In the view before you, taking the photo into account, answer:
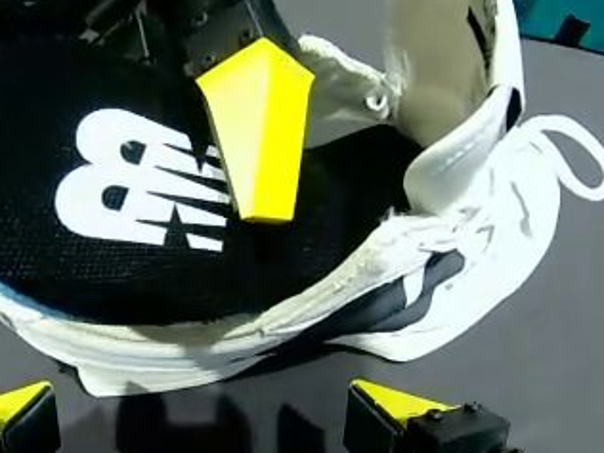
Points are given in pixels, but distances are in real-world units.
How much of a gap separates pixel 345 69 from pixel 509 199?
101 millimetres

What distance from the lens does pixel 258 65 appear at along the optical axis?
3.48 inches

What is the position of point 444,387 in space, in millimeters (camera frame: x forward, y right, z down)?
(198, 81, 83)

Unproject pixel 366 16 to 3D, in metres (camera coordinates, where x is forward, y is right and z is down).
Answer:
(0.330, 0.067, -0.187)

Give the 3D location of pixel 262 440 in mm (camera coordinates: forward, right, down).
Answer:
(171, -14, 100)

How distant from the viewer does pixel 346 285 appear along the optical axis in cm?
10.1

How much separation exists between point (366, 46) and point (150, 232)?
0.960ft

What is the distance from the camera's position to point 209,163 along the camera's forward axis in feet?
0.288

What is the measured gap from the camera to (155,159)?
0.242ft

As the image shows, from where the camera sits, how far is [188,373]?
16.4cm

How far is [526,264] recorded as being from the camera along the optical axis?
0.189m

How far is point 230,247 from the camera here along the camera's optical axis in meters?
0.086

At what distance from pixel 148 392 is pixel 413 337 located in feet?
0.423

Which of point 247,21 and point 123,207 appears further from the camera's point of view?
point 247,21

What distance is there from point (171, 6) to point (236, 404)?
0.167 metres

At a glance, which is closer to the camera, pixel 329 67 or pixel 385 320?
pixel 329 67

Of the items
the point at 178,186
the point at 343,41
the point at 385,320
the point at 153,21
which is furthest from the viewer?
the point at 343,41

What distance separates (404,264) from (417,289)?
3.8 centimetres

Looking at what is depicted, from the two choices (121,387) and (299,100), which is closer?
(299,100)

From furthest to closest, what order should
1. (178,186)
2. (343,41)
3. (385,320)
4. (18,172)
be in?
1. (343,41)
2. (385,320)
3. (178,186)
4. (18,172)

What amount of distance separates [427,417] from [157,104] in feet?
0.291

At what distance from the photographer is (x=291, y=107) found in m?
0.094

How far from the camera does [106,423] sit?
0.160 metres
